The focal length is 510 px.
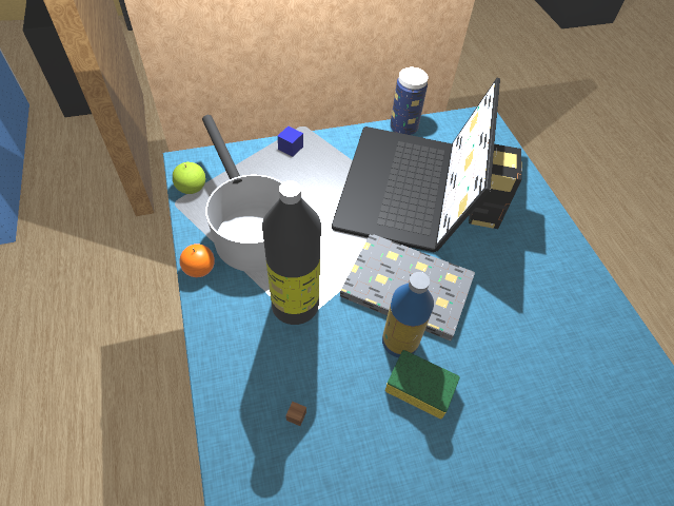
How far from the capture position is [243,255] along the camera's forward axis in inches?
37.10

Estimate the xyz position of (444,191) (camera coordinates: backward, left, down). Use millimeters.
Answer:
(-1112, -237, -135)

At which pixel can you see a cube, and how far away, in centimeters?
(296, 413), 80.5 centimeters

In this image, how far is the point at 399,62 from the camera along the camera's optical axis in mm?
1425

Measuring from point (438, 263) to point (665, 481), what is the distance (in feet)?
1.66

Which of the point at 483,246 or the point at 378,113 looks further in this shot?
the point at 378,113

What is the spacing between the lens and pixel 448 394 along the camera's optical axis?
0.82 metres

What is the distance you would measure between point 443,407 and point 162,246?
1.55 metres

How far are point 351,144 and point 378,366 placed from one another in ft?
1.84

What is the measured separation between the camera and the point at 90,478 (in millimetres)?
1548

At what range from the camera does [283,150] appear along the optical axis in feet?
3.87

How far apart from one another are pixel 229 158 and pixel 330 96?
1.776ft

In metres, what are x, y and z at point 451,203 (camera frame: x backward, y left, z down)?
(-1.027, -0.232, -0.099)

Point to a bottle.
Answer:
(408,315)

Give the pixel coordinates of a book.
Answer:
(395, 270)

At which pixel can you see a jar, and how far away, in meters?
(409, 100), 1.150 meters

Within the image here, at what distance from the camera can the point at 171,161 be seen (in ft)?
3.78

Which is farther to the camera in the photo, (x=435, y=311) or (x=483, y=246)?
(x=483, y=246)

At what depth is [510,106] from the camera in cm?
269.0

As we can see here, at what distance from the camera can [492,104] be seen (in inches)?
39.74

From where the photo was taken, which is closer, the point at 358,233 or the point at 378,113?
the point at 358,233
